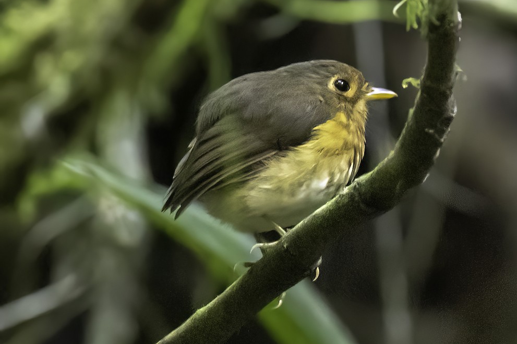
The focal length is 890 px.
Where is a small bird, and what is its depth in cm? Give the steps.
Position in the image: (275, 144)
Edges: (165, 210), (367, 84)
Size in the image = √((367 - 165)² + (210 - 84)²) = 238 px
Physical size ≈ 8.3 cm
Distance from the camera = focal length × physical size / size in the image = 890 × 8.3 / 238 = 31.0 cm
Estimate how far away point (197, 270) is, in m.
0.33
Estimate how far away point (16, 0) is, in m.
0.39
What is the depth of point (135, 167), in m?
0.36
